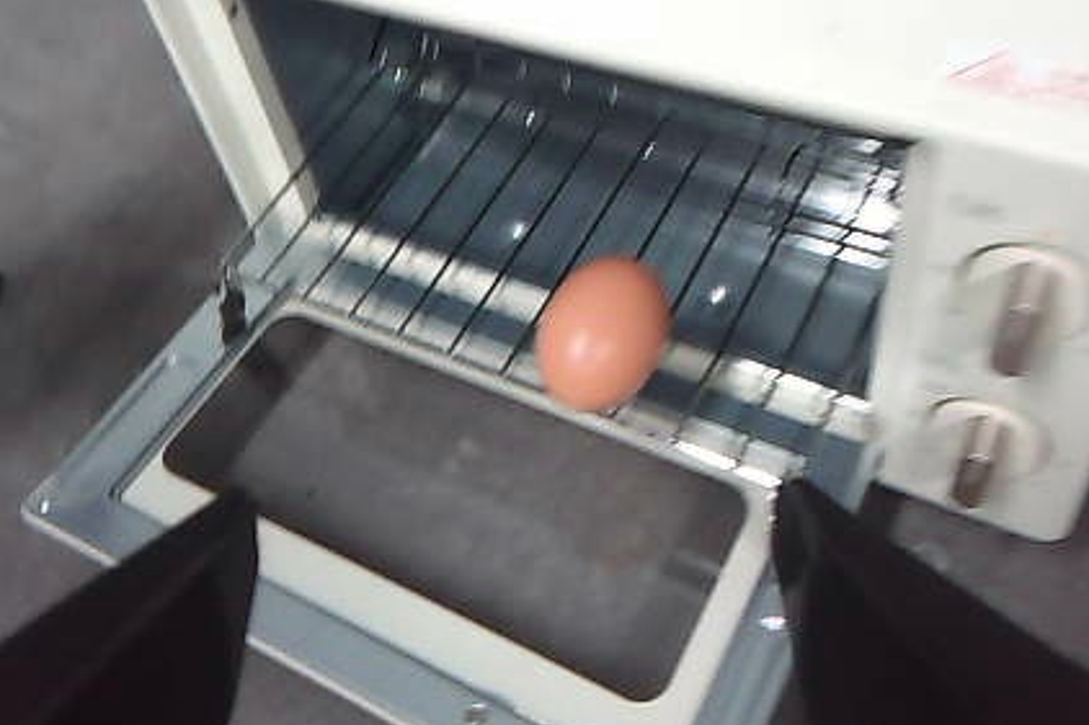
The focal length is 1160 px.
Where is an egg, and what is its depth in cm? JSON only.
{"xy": [605, 323], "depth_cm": 41.2}
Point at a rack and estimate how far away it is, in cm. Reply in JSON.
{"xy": [468, 174], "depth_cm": 58.1}
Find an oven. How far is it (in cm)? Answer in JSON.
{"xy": [770, 6], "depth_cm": 34.4}
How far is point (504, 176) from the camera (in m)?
0.575
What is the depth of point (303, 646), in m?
0.448
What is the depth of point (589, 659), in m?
0.430
